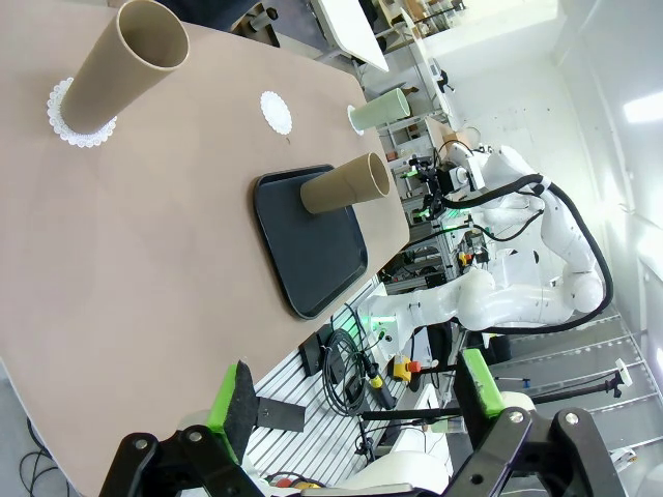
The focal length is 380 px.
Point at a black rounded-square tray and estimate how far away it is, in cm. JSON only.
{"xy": [318, 254], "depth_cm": 73.5}
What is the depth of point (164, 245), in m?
0.439
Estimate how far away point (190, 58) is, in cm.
53.3
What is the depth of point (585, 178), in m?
4.036
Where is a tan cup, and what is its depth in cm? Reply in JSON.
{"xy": [141, 33], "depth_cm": 30.8}
